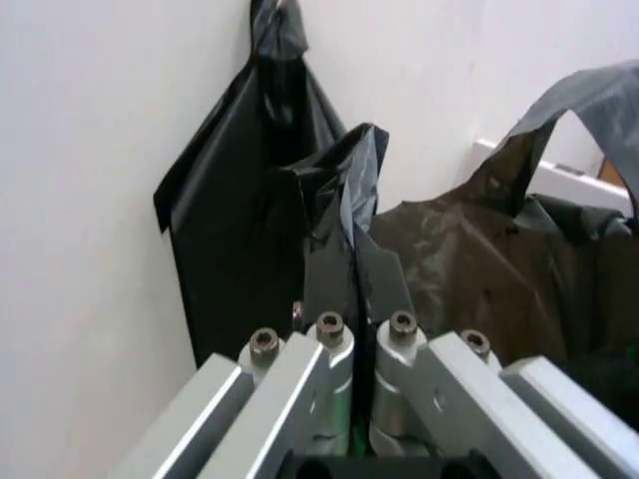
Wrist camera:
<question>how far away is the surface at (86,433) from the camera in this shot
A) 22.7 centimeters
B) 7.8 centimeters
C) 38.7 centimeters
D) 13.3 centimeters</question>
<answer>C)</answer>
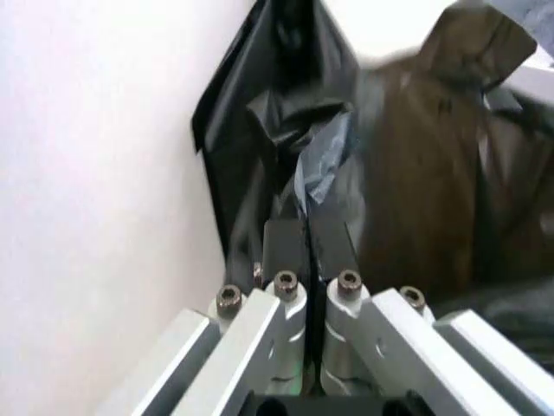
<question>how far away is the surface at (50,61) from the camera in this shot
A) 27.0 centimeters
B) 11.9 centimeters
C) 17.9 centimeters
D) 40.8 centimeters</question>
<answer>A)</answer>
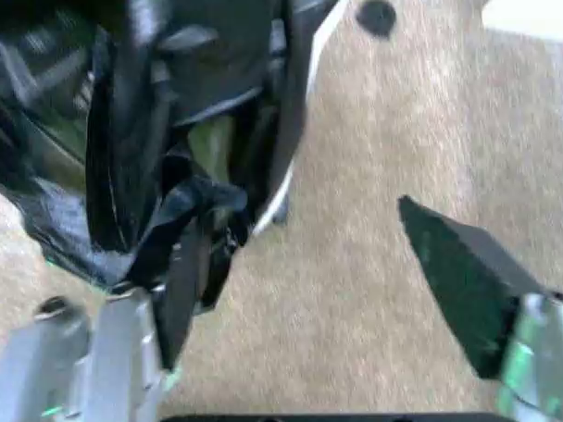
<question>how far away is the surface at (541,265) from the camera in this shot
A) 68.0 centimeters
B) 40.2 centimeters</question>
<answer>B)</answer>
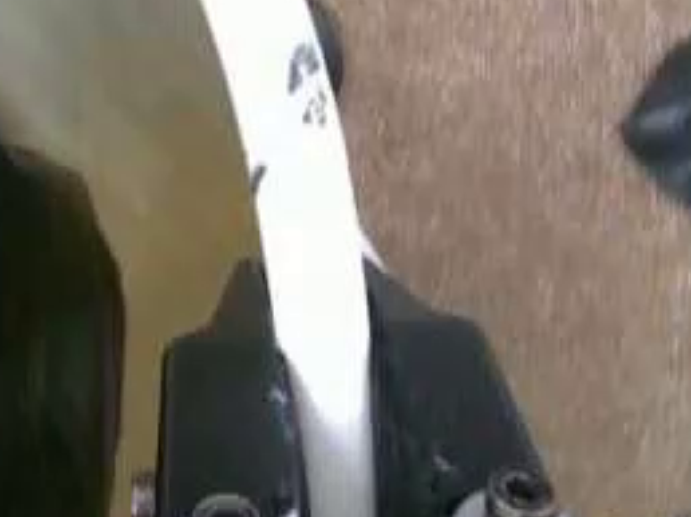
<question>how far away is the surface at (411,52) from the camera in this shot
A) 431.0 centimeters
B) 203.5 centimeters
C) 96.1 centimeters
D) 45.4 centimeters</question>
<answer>D)</answer>
